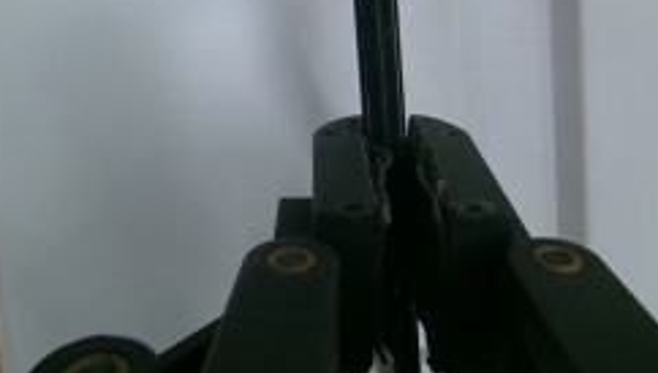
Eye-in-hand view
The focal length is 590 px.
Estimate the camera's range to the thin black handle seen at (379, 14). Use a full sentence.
The thin black handle seen at (379, 14) is at a depth of 92 millimeters.
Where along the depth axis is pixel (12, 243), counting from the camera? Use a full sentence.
The distance from the camera to pixel (12, 243) is 154 millimeters.
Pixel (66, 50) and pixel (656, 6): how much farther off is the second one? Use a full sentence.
The range offset of pixel (656, 6) beyond pixel (66, 50) is 26 millimeters.
